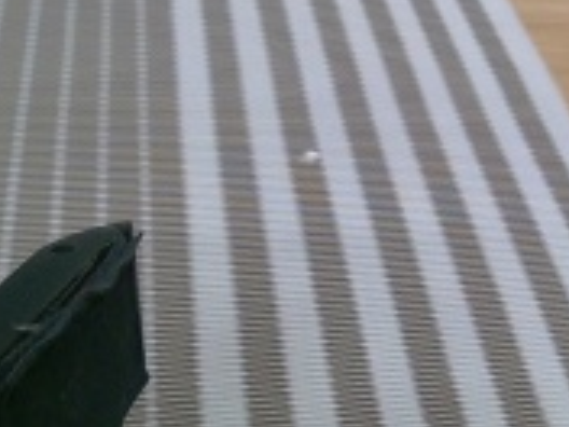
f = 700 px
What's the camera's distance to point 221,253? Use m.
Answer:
0.207
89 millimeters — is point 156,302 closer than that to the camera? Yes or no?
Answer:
no
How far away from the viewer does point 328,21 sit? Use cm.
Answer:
28.7
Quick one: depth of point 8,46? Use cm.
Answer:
25.6
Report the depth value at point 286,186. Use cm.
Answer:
22.7
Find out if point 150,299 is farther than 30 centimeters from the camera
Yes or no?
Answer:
no
